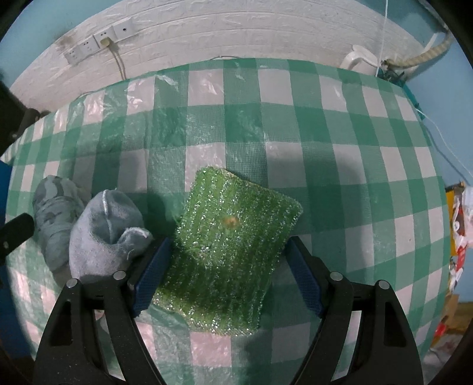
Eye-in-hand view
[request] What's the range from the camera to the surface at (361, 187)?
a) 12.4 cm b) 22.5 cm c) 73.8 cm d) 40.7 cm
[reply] a
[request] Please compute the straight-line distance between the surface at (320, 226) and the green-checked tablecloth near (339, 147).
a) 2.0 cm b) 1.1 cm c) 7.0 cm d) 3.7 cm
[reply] c
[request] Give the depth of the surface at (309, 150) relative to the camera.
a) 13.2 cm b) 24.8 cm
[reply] a
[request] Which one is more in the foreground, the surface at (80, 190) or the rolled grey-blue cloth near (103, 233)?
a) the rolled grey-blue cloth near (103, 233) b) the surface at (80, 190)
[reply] a
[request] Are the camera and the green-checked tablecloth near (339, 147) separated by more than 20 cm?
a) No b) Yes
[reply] a
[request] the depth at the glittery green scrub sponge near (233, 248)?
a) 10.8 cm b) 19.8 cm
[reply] a
